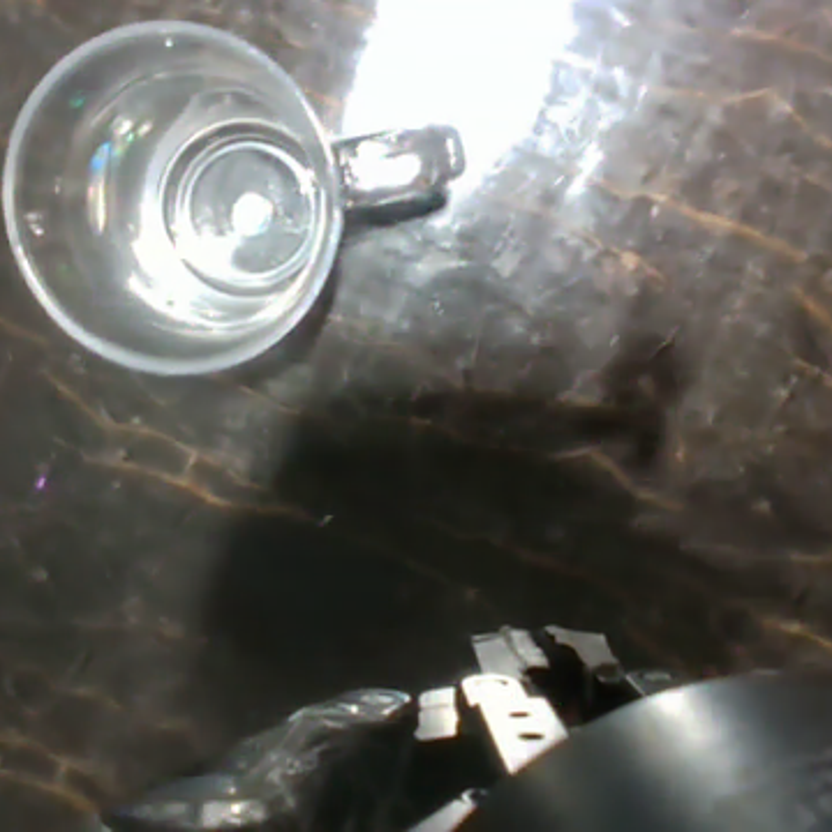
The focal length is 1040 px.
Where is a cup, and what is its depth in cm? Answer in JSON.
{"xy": [186, 186], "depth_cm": 40.2}
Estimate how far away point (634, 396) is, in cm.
41.3
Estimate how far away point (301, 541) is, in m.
0.431
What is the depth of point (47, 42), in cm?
40.0
